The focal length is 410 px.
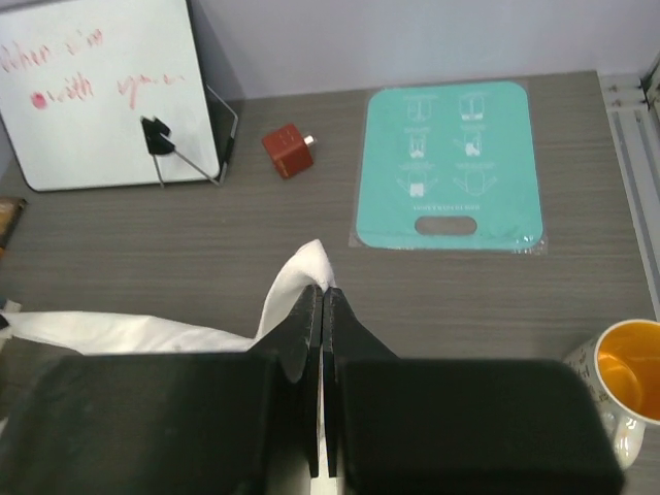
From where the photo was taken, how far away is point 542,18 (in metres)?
0.561

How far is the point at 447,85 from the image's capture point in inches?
26.31

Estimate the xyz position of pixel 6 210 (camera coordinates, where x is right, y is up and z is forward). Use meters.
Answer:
(-0.599, 0.067, 0.736)

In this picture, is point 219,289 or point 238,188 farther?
point 238,188

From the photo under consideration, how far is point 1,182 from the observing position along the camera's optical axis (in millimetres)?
801

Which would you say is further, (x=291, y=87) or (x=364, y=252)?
(x=291, y=87)

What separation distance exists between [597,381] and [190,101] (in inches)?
24.70

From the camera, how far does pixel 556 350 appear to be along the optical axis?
0.465 m

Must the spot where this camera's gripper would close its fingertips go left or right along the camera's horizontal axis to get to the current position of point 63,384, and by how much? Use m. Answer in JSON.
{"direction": "left", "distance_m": 0.020}

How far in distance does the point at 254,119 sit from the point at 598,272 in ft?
1.923

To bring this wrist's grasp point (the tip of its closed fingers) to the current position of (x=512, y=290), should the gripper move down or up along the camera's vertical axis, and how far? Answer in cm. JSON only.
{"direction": "down", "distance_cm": 3.6}

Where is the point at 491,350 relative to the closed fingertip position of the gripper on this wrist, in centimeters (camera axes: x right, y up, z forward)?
(19.3, -10.5, 33.0)

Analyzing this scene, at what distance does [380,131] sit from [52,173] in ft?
1.963

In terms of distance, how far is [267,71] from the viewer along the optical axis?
27.40 inches

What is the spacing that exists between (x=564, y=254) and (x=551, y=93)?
27.4 cm

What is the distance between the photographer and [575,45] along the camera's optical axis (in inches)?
23.32

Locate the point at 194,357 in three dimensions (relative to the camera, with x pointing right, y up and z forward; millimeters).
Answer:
(-12, -10, 36)

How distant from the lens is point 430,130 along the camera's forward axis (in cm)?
63.5

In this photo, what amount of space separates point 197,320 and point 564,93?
649 millimetres

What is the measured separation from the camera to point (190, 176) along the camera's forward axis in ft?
2.206

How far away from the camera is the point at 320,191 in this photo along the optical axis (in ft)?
2.063

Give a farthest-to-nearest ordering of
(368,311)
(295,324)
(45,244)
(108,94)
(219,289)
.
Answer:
(45,244), (108,94), (219,289), (368,311), (295,324)

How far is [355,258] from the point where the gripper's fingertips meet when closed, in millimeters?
420

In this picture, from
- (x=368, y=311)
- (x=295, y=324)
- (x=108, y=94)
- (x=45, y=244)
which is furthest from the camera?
(x=45, y=244)

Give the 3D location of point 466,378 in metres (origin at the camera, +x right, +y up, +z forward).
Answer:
(0.011, -0.011, 0.034)

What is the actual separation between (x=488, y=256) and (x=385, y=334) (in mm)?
171
